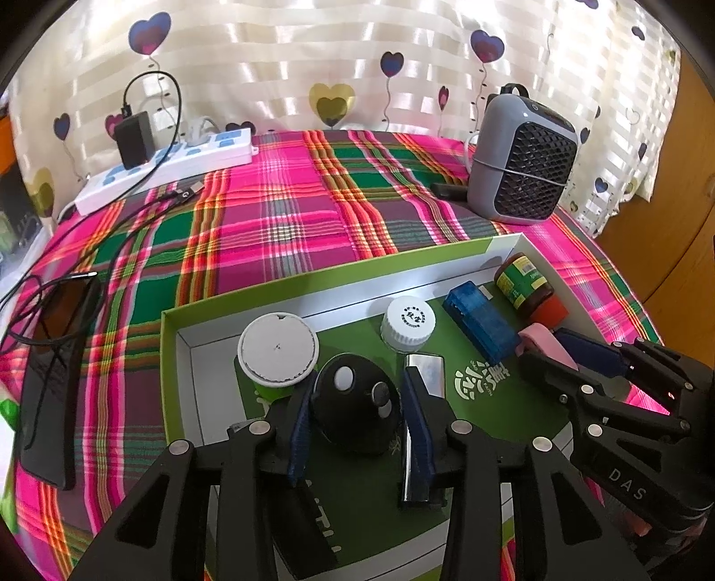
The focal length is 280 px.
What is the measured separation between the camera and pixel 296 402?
9.2 cm

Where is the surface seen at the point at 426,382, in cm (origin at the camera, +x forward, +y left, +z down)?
(12.9, -3.5, 3.9)

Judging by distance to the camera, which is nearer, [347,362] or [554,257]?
[347,362]

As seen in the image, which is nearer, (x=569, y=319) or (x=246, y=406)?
(x=246, y=406)

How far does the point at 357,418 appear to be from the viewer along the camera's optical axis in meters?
0.106

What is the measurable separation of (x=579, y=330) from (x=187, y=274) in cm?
27.9

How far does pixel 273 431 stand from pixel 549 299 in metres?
0.174

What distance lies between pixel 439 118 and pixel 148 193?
1.514 feet

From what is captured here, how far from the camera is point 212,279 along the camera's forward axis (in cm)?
16.6

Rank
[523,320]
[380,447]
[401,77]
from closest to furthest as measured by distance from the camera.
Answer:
1. [380,447]
2. [523,320]
3. [401,77]

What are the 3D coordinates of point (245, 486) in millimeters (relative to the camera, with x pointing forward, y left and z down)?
(53, 27, 45)

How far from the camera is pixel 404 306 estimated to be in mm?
144

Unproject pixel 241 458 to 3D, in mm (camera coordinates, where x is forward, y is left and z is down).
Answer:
(62, 31, 42)

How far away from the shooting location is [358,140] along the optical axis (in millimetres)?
347

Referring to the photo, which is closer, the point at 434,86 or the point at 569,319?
the point at 569,319

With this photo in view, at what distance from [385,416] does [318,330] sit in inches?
2.44

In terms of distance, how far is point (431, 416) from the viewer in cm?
8.5

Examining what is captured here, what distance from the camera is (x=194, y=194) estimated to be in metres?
0.223

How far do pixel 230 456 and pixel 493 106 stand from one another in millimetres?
281

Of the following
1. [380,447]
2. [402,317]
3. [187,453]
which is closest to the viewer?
[187,453]

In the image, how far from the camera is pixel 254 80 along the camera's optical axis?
0.265 m

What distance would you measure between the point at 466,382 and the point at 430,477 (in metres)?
0.086

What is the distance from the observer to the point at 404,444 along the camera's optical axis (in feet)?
0.367
